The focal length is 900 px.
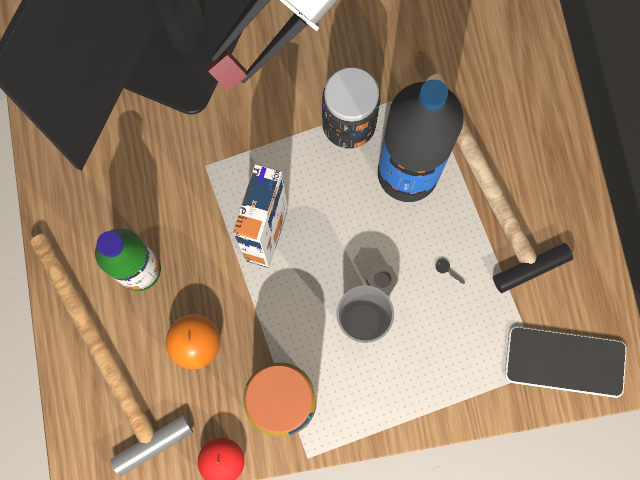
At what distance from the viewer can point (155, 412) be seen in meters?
1.221

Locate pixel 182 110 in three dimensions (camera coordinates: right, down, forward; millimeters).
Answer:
(-198, -187, 1301)

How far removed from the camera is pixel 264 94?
1.315 meters

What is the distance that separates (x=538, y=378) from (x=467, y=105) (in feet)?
1.316

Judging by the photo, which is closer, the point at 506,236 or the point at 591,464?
the point at 506,236

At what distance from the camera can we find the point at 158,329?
1244 millimetres

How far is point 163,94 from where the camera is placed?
51.38 inches

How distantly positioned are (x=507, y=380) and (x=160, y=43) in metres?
0.690

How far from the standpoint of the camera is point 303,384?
1.088 m

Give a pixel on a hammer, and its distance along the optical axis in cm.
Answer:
(507,219), 124.8 cm

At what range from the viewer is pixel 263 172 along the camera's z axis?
1.088 m

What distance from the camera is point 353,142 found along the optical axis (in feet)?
4.149

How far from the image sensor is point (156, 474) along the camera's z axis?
120.4cm

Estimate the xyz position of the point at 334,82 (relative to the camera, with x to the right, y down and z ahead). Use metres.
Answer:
(0.019, -0.207, 1.184)

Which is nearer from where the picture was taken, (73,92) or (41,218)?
(73,92)

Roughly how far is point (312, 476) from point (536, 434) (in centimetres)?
53.7

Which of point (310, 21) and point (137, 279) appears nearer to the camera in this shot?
point (310, 21)

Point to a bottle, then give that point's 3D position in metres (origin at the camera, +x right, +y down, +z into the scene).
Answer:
(127, 259), at (-0.238, 0.024, 1.116)

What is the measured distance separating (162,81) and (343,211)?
0.325 m
